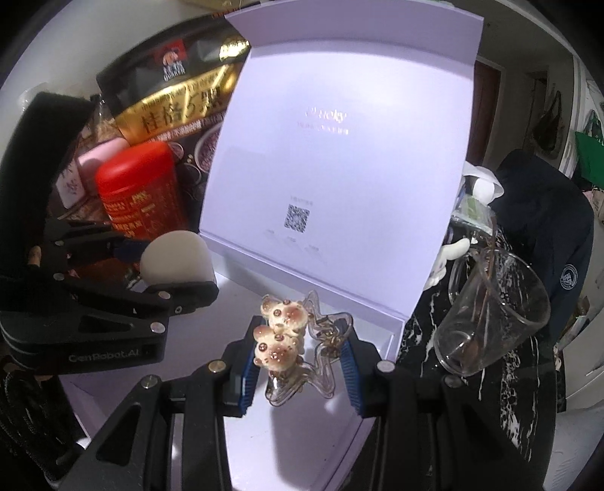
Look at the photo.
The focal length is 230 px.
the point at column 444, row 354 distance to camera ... 18.5 cm.
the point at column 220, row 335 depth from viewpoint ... 20.9 cm.
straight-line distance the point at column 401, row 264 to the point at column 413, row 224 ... 3.1 cm.
